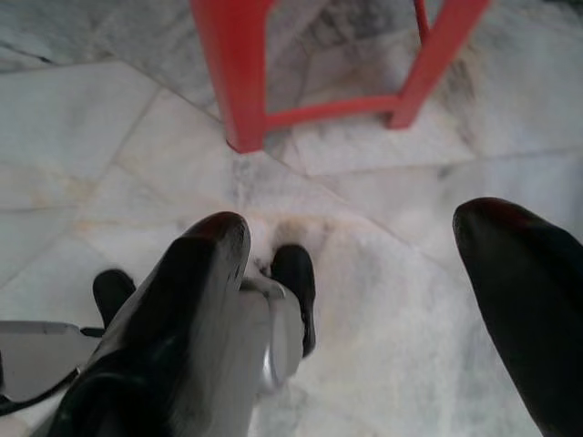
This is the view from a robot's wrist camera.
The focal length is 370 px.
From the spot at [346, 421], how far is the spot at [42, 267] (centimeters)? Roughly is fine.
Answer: roughly 60 cm
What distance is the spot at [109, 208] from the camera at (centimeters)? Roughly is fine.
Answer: roughly 65 cm
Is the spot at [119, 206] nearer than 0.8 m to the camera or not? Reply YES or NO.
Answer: YES
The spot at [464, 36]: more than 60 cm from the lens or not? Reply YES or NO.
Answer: NO
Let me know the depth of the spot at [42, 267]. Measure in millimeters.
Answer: roughly 653 mm
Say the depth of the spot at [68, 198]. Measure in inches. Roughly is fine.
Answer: roughly 26 in
